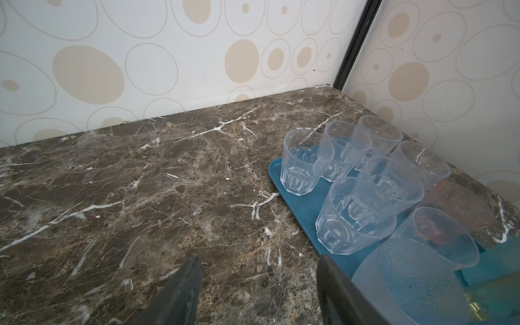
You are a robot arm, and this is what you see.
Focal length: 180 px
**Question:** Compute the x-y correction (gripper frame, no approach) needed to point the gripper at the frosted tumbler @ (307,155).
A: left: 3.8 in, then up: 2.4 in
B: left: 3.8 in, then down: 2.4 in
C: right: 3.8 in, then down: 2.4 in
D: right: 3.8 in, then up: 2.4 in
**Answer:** C: right: 3.8 in, then down: 2.4 in

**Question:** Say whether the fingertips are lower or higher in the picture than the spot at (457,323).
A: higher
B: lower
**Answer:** A: higher

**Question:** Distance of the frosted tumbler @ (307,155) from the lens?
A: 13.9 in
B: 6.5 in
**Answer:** A: 13.9 in

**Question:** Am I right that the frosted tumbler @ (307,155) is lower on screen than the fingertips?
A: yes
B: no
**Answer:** B: no

